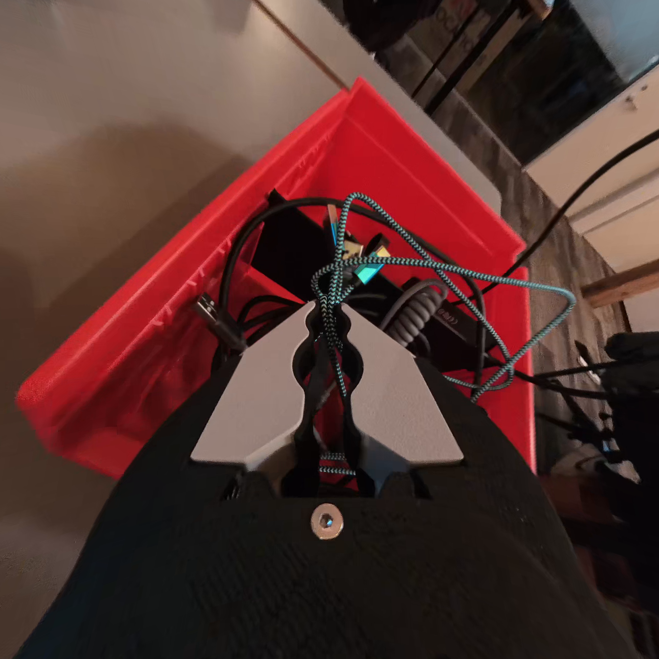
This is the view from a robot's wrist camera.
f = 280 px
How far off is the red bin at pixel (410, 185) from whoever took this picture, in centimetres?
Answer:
That's 25.9 centimetres.
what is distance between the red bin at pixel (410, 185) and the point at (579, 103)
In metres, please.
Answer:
Best guess: 4.033 metres.
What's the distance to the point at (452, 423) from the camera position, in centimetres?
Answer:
About 7.2 centimetres.
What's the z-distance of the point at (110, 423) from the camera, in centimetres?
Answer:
12.1 centimetres, roughly.
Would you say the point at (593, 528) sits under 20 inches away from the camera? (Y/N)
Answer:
N
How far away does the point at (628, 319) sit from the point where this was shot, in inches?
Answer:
It's 128.3 inches away.
